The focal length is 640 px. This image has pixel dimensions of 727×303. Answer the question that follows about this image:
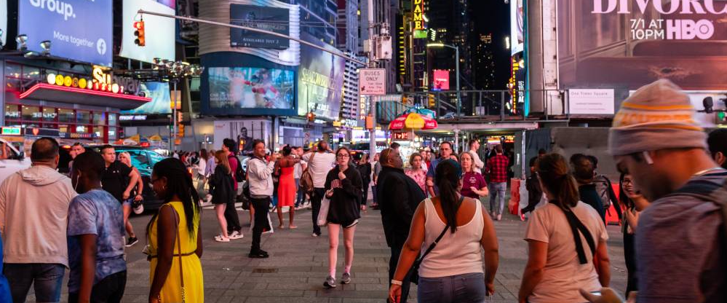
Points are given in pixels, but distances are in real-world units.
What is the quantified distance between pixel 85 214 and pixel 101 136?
114ft

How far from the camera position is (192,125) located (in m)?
67.3

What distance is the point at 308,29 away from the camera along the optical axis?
255ft

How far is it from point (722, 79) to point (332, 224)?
28537mm

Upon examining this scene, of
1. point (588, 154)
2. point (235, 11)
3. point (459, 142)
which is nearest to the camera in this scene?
point (588, 154)

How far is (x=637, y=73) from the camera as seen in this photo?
3077 centimetres

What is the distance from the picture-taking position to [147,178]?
16376 millimetres

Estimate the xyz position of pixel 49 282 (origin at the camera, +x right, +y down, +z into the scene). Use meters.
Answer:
(-2.40, 1.00, 4.83)

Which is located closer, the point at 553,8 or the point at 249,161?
the point at 249,161

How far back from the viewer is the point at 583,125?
3057 cm

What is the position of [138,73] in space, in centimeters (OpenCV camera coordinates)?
(-1352, -470, 3790)

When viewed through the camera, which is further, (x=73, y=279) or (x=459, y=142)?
(x=459, y=142)

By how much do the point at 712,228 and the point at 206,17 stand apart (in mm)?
67803

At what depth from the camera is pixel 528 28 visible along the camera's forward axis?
30.7m

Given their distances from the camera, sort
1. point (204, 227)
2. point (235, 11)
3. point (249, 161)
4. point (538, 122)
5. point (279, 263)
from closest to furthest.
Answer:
point (279, 263)
point (249, 161)
point (204, 227)
point (538, 122)
point (235, 11)

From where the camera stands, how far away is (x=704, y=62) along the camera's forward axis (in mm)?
30818

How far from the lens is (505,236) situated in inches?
531

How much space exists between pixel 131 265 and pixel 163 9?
34.9 meters

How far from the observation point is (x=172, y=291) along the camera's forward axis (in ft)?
13.7

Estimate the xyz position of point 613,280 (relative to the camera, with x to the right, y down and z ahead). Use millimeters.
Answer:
(3390, 1745, 8873)

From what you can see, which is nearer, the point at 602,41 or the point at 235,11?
the point at 602,41

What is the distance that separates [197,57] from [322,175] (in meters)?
59.2

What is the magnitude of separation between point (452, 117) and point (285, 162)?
15826 mm
